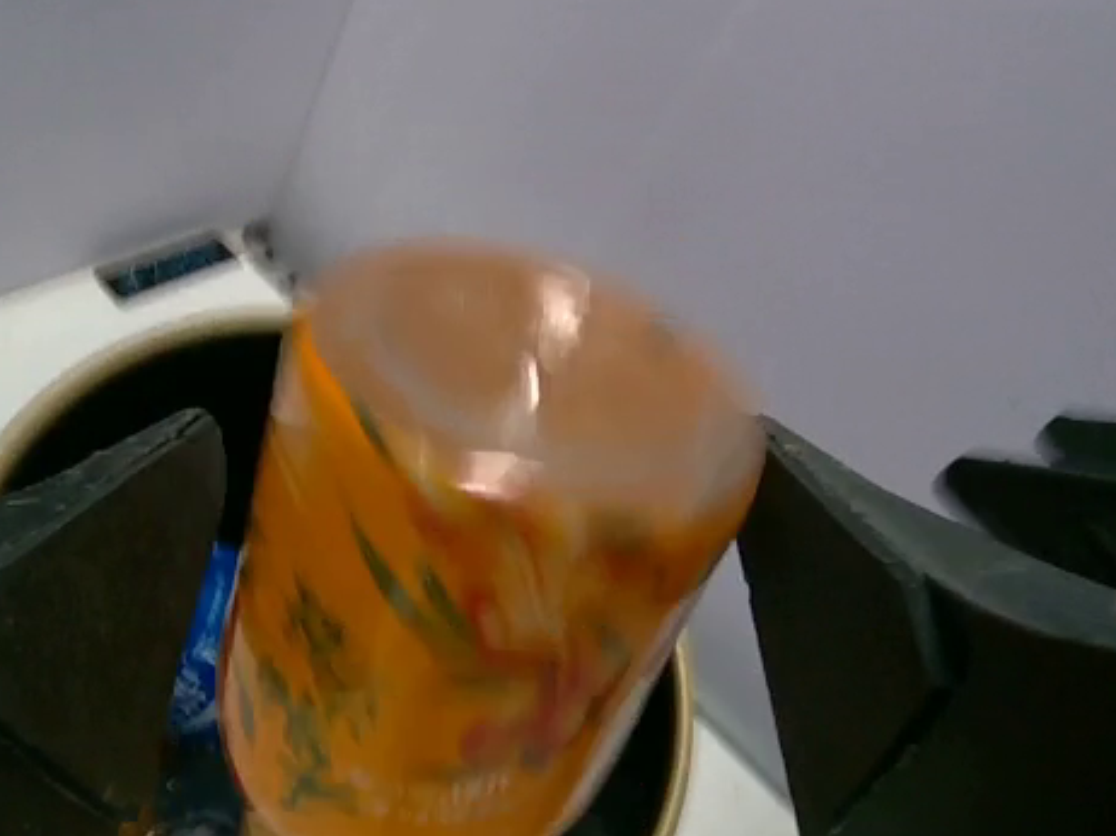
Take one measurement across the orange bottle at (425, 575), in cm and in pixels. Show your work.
Actual size ≈ 5.5 cm
Opposite edges: (250, 540), (679, 626)
Size in pixels = √((679 − 250)² + (626 − 540)²) = 438 px
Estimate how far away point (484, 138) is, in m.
0.646
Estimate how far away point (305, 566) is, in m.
0.112
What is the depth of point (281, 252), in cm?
77.7
